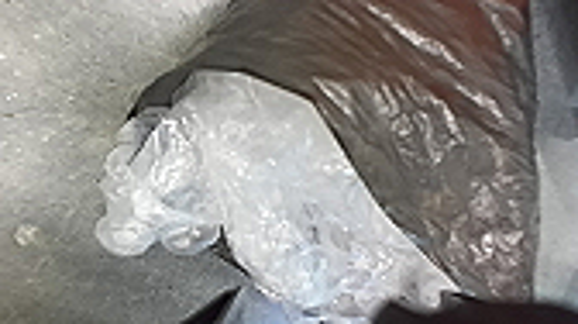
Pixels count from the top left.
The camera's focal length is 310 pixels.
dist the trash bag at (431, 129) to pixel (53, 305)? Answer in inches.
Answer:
14.2 in
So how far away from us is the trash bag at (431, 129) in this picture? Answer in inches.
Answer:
5.4 in
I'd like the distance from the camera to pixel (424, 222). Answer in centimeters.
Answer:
13.8 cm
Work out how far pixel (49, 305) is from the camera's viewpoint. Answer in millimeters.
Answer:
296 mm
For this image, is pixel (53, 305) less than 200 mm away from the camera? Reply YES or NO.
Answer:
NO
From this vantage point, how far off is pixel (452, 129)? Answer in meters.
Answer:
0.140 m
